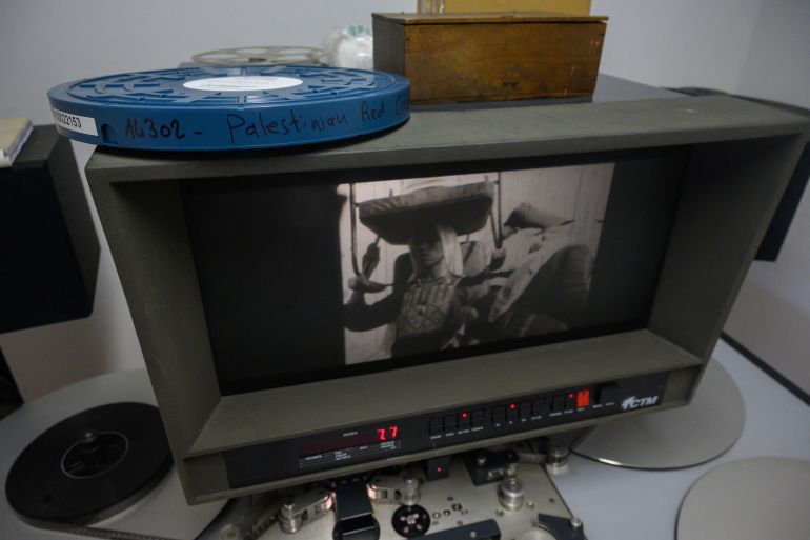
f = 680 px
What is the direct line distance between the white circular disc at (x=673, y=430) and the blue plastic film reel case at (x=228, y=106) (cm)?
Answer:
~64.4cm
What is the direct line distance between the monitor control panel at (x=439, y=428) and the monitor screen at (x=418, y=267) (cm)?
Answer:
~16.2cm
What is the direct line distance between the wooden box with hinged lid at (x=491, y=55) and the point at (x=260, y=308) (cm)?
Answer:
~31.5cm
